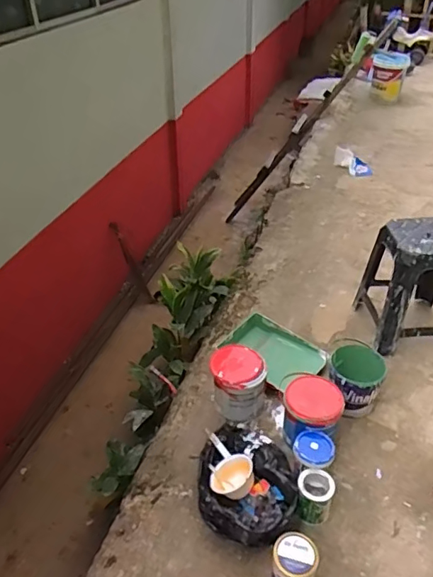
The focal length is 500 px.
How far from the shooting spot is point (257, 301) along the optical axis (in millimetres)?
2275

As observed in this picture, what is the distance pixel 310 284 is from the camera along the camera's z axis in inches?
94.89

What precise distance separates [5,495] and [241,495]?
1.65 metres

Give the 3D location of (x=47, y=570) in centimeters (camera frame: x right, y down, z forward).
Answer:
(-74.3, 124.3, 221.3)

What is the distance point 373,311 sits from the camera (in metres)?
2.18

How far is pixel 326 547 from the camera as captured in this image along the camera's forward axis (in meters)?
1.40

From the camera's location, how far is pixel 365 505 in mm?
1517

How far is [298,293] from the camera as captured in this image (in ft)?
7.67

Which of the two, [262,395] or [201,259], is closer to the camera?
[262,395]

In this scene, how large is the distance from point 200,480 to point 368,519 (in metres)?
0.50

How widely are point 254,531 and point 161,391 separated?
3.959ft

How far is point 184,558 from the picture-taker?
1385 mm

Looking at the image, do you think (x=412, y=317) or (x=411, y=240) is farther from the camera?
(x=412, y=317)

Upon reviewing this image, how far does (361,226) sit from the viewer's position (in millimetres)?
2782

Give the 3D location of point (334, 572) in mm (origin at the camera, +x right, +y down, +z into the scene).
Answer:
(311, 748, 1352)

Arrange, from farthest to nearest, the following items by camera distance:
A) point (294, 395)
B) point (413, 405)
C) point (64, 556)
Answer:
point (64, 556) > point (413, 405) > point (294, 395)

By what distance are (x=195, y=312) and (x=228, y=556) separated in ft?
5.16

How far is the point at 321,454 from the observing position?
1468 millimetres

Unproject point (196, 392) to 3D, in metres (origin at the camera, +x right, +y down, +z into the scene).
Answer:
(-0.074, 0.386, 1.872)

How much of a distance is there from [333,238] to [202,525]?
1.72m

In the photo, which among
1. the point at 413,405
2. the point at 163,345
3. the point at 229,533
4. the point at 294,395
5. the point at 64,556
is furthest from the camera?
the point at 163,345

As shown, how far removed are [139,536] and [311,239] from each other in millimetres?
1770

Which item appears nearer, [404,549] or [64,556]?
[404,549]
